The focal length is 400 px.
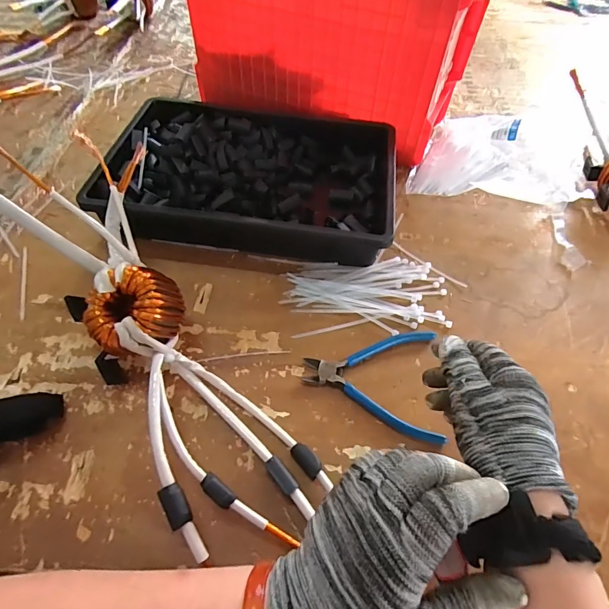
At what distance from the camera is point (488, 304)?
0.475m

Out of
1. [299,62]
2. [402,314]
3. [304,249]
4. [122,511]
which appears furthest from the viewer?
[299,62]

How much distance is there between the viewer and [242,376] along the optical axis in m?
0.407

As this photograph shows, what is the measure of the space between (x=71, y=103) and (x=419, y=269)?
2.143 ft

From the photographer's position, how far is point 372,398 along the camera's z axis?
39.3 centimetres

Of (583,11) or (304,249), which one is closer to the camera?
(304,249)

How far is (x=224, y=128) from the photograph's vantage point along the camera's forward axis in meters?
0.573

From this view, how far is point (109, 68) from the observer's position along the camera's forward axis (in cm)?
76.8

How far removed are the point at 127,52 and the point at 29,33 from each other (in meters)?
0.209

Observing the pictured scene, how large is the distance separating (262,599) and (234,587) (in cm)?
1.7

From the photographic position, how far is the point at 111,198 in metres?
0.444

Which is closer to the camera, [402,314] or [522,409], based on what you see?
[522,409]

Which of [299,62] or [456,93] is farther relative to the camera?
[456,93]

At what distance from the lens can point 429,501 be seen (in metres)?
0.200

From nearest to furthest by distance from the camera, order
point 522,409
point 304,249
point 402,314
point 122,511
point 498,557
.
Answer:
1. point 498,557
2. point 522,409
3. point 122,511
4. point 402,314
5. point 304,249

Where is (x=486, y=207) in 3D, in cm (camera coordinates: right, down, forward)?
(26.3, -14.0, 57.6)

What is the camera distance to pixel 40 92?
2.303ft

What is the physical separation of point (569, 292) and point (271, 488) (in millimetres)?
420

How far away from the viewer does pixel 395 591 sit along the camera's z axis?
18.9cm

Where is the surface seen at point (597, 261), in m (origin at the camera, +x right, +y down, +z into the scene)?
(0.384, -0.057, 0.525)

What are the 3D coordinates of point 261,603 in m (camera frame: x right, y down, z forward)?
(-0.023, 0.164, 0.220)

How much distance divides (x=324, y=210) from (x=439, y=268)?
17.5 cm

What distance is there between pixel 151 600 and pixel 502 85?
961mm
